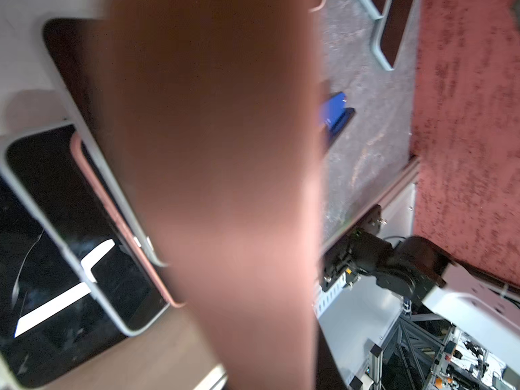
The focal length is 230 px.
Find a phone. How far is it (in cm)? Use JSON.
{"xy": [41, 173], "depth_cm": 12.1}
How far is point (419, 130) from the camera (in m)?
0.56
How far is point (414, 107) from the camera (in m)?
0.55
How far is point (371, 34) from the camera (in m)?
0.34
